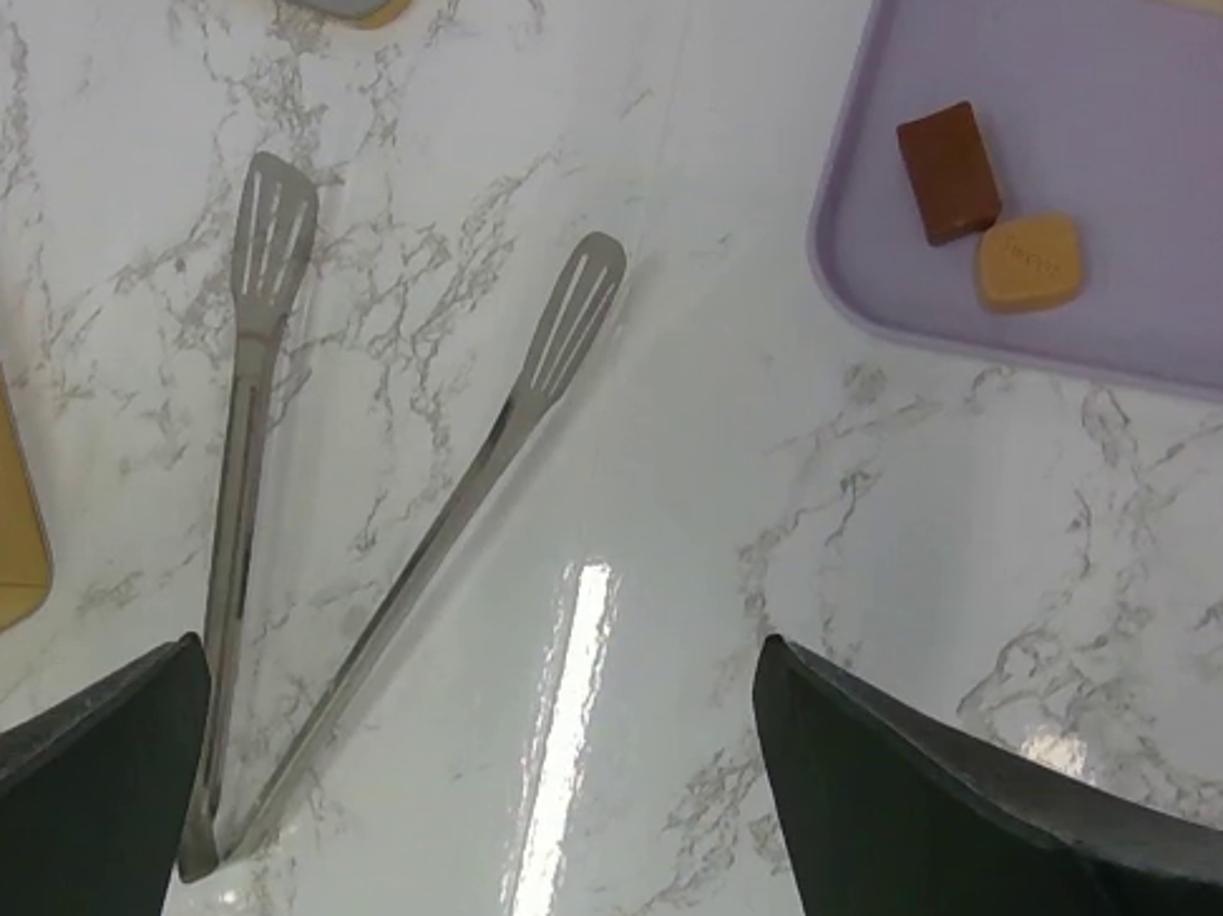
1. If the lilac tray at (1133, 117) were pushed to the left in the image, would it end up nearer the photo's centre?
Yes
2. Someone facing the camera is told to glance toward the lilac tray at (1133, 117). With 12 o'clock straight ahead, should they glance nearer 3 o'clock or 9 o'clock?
9 o'clock
